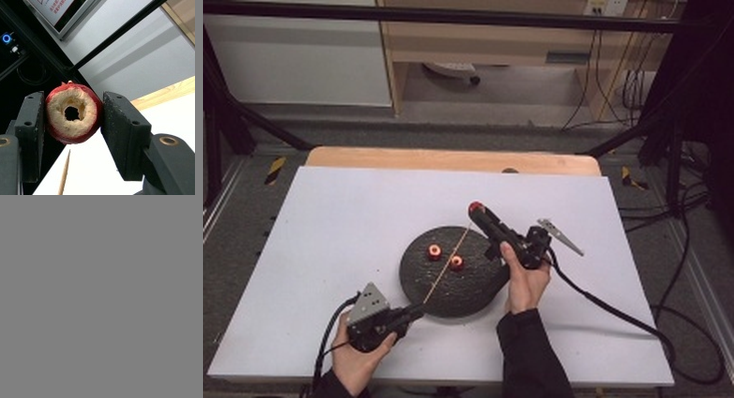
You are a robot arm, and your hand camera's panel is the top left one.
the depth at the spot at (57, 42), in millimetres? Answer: Approximately 1785 millimetres
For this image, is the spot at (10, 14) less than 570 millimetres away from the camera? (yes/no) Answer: No
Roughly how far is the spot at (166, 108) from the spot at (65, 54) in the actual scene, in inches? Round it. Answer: Approximately 53 inches
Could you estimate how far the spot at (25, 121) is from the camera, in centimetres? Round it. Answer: Approximately 7 centimetres
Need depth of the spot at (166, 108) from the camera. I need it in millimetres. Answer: Approximately 407 millimetres
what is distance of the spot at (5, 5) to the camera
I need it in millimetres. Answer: Approximately 1397 millimetres
